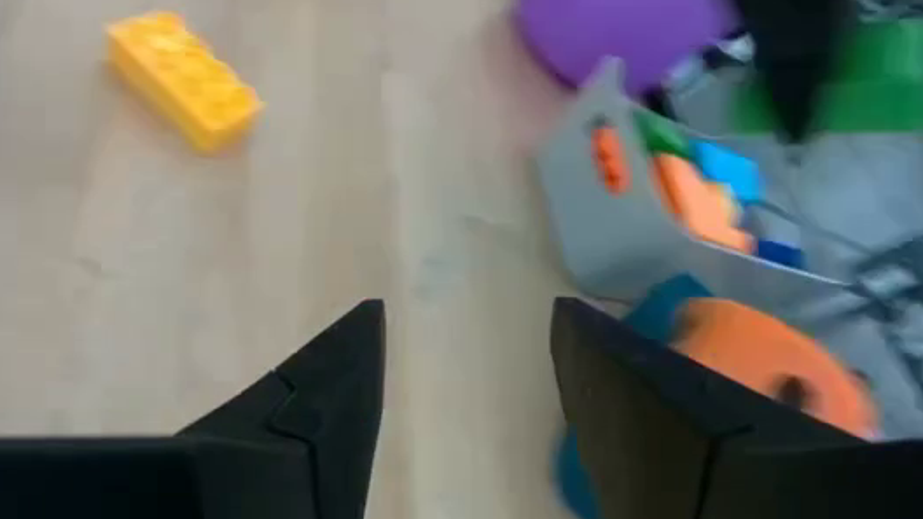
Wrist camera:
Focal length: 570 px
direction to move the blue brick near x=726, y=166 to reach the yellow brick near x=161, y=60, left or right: left
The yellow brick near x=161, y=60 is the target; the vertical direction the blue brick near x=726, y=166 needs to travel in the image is up.
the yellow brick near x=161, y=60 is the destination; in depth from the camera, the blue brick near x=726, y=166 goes closer
